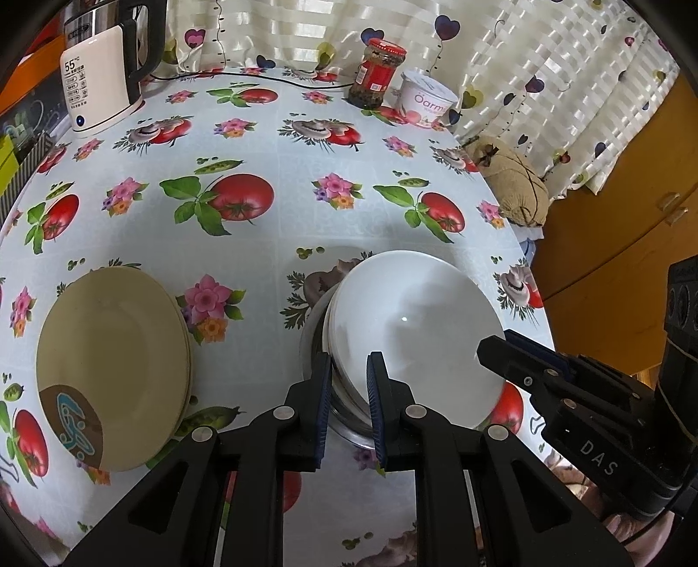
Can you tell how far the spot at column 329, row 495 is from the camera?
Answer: 16 cm, roughly.
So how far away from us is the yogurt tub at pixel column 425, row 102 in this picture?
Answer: Looks like 37 cm.
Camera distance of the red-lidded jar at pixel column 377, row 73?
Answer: Its depth is about 33 cm.
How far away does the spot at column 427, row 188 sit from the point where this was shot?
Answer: It's about 33 cm away.
